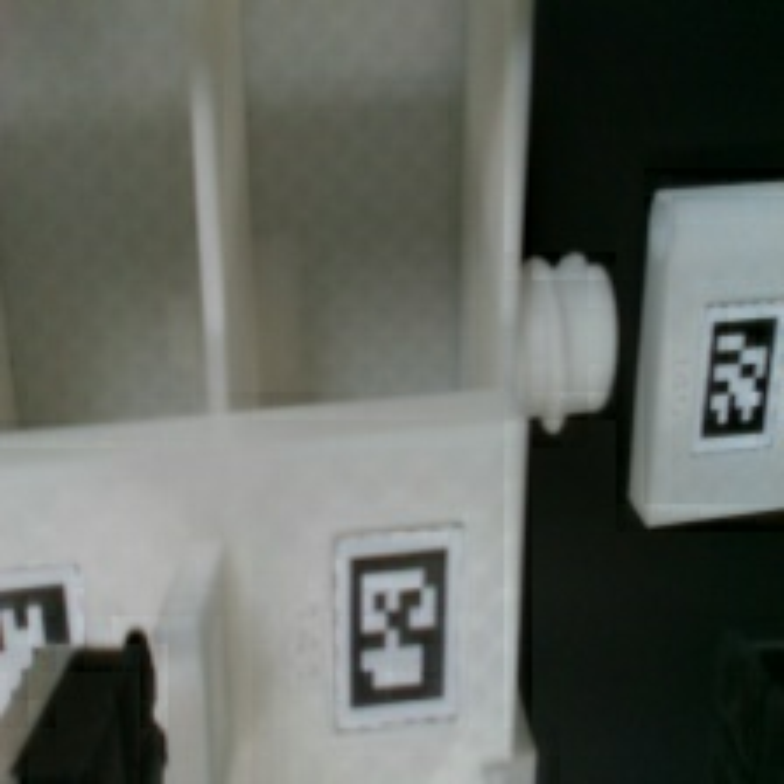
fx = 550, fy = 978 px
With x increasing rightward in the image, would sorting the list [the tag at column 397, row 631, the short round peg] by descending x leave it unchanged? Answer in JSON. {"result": "no"}
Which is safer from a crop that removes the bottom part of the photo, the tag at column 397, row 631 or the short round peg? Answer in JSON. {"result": "the short round peg"}
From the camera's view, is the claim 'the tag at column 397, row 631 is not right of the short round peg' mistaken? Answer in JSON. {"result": "no"}
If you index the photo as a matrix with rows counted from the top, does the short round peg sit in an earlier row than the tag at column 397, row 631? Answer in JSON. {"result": "yes"}
